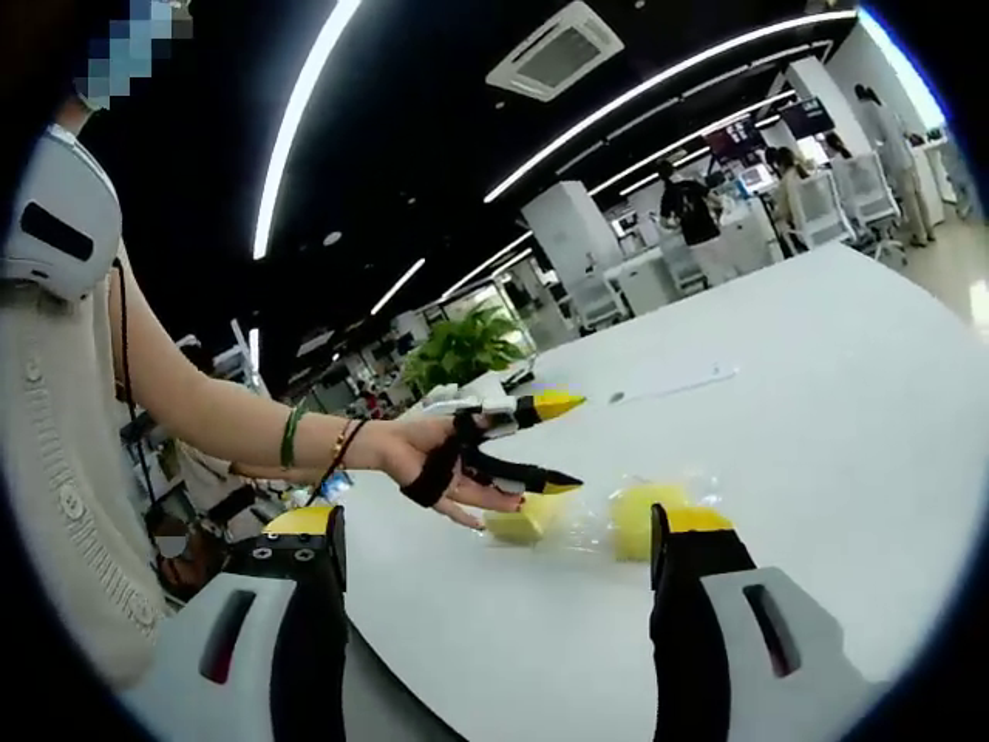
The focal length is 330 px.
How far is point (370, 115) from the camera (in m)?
1.802
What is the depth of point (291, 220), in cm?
248.6
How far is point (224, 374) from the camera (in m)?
2.070
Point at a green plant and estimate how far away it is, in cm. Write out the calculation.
Location: (465, 348)
Edge pixels: (403, 372), (517, 327)
Size in pixels = √((517 − 403)² + (372 − 327)²) = 123 px
Physical size ≈ 37.0 cm
Distance = focal length × physical size ÷ size in pixels = 330 × 37.0 ÷ 123 = 99.3 cm
